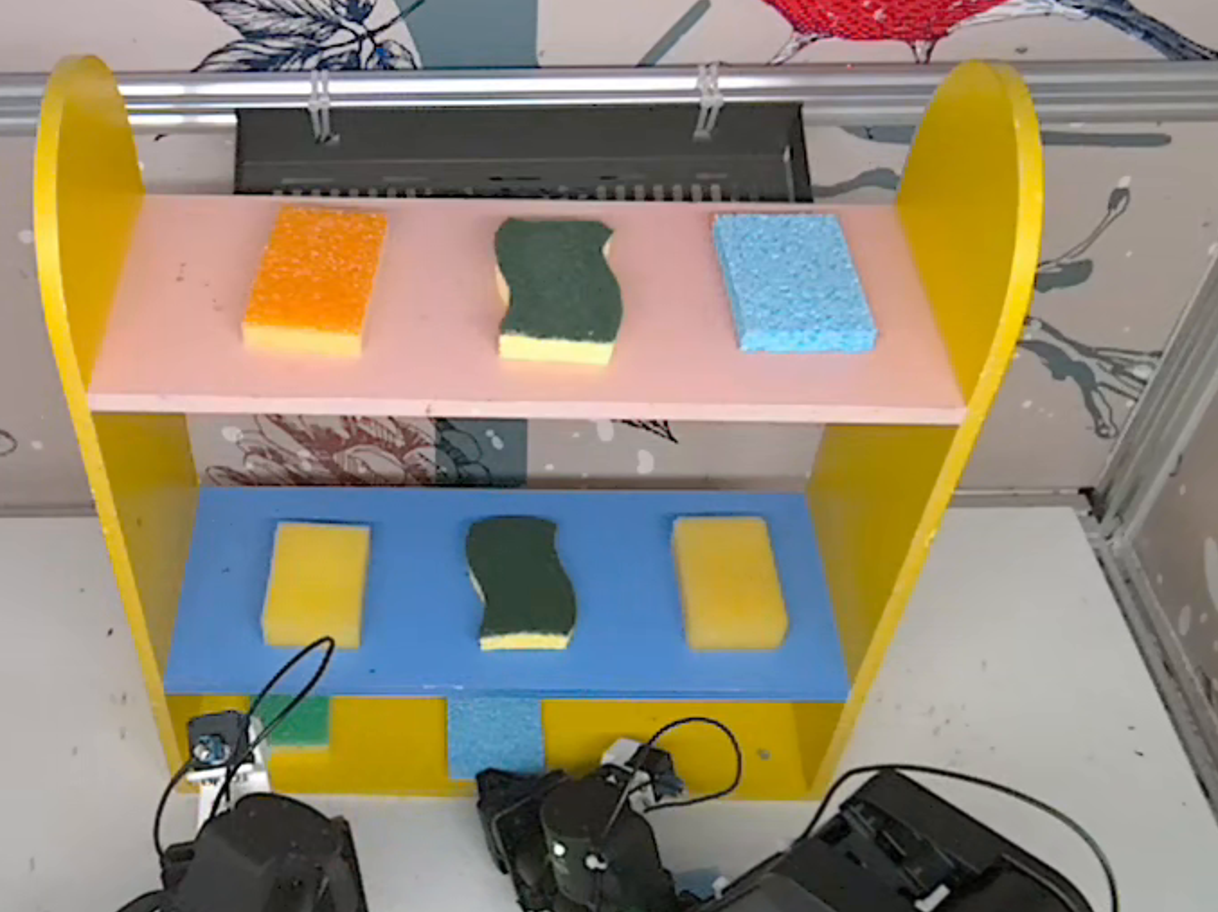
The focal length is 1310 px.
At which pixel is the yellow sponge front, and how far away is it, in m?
(734, 590), 0.962 m
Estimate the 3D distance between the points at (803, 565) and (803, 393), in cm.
27.5
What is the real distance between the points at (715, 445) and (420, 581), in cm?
40.0
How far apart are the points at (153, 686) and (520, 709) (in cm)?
29.9
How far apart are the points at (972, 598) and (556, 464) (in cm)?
39.4
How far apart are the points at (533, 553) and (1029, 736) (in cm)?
44.8
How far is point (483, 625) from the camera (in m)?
0.94
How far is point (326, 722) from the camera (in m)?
1.05
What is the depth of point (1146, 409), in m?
1.19
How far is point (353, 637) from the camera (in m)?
0.93
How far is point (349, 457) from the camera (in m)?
1.24
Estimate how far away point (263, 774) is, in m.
0.75
